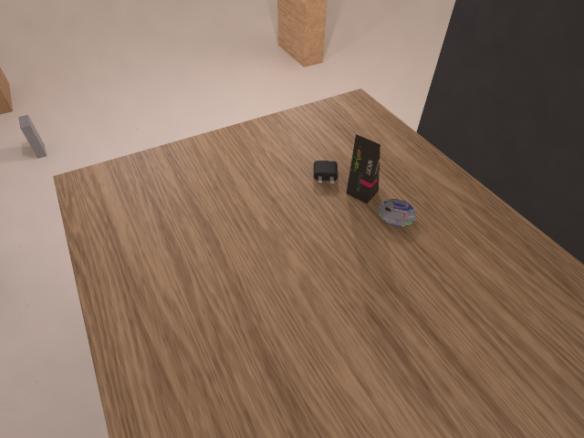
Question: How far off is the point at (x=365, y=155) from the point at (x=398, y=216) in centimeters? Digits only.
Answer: 13

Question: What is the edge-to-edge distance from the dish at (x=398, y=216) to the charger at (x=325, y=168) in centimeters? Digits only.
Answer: 9

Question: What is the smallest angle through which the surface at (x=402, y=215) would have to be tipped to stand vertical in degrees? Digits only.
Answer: 89

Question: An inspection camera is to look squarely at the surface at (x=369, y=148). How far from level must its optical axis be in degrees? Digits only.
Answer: 0

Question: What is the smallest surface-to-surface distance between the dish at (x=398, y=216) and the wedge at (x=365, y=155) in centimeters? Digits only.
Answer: 2

